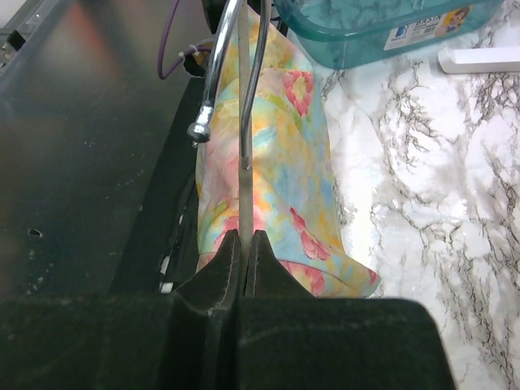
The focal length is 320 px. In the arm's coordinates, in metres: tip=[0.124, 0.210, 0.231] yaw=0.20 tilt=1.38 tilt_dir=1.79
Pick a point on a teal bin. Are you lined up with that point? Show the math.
Teal bin: pixel (345, 34)
Spot straight below the gripper: (277, 315)
Offset right in the image: about 0.110 m
Offset up in the image: about 0.344 m
Image right, in the arm's axes = (cos(yaw), sin(yaw)) = (cos(0.20), sin(0.20)) = (0.980, 0.199)
Image up, in the arm's axes = (-sin(yaw), cos(yaw)) = (-0.199, 0.980)
Move = offset right * image right + offset up * image up = 0.110 * (0.980, 0.199) + 0.344 * (-0.199, 0.980) = (0.039, 0.359) m
Goal = tip + move = (0.124, 0.210) + (0.039, 0.359) = (0.163, 0.569) m
Distance to move = sqrt(0.039^2 + 0.359^2) = 0.361 m
Lined up (within 0.02 m)? 0.361 >= 0.02, so no
